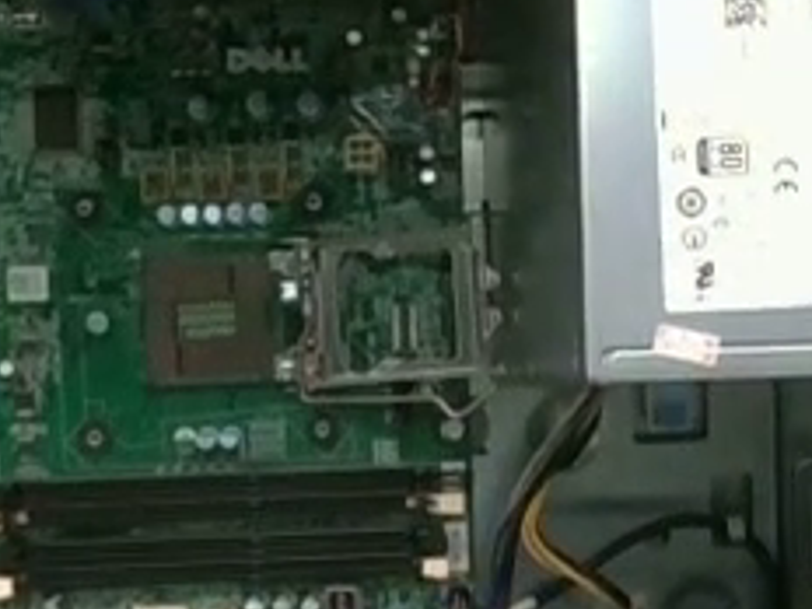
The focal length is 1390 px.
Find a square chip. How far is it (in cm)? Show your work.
Position in the image: (211, 306)
Opposite edges: (145, 320), (274, 320)
Size in pixels = 274 - 145 = 129 px
Real size ~ 4.2 cm
Distance from the camera = focal length * real size / size in pixels = 1390 * 4.2 / 129 = 45.3 cm
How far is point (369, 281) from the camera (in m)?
0.454
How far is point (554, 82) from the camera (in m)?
0.345
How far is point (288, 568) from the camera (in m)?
0.455
